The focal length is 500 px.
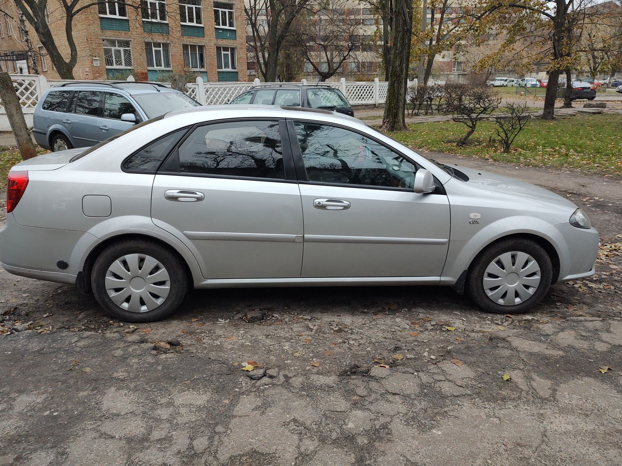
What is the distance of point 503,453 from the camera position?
250 centimetres

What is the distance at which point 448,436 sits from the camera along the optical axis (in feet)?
8.58

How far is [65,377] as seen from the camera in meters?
3.14

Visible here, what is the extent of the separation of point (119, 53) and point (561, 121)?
31.4 metres

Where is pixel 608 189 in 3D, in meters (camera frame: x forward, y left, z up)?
(8.62, -5.20, 0.76)

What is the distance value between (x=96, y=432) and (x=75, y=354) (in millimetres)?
965

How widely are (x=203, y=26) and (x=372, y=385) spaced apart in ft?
143

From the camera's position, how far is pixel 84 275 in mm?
3777

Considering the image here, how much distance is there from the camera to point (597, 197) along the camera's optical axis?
8.06 metres

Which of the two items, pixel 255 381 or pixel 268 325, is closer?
pixel 255 381

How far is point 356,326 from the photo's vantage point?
12.8 ft

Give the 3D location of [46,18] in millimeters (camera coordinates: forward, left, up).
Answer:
(37545, 19933, 16222)

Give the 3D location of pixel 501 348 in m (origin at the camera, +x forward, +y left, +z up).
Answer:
(3.57, -1.37, -0.83)

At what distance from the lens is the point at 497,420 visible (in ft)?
9.06

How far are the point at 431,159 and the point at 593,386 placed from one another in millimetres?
2104

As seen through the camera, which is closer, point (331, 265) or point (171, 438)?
point (171, 438)

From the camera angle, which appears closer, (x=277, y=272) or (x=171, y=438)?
(x=171, y=438)

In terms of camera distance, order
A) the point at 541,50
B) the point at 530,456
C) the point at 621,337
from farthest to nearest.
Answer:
the point at 541,50 > the point at 621,337 > the point at 530,456

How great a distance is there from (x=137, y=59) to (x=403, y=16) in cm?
2883

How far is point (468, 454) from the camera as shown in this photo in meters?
2.49

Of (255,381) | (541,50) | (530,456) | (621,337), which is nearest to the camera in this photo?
(530,456)

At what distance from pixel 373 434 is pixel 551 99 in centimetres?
2121

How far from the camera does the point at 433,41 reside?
138 feet
